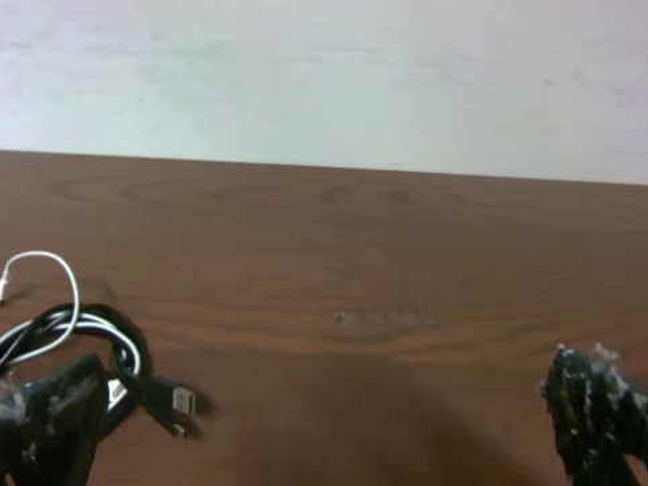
Looking at point column 305, row 456 and point column 104, row 47, the one further back is point column 104, row 47.
The picture puts the pale wall seen at column 323, row 81 at a depth of 55 centimetres.
From where the picture was taken, point column 103, row 96 is about 56 centimetres away.
Going straight from point column 103, row 96 to the pale wall seen at column 323, row 81 covers 28 centimetres.
Point column 2, row 188 lies at a distance from point column 104, row 47 of about 21 centimetres.
Seen from the camera, point column 385, row 188 lies at a depth of 56 centimetres.
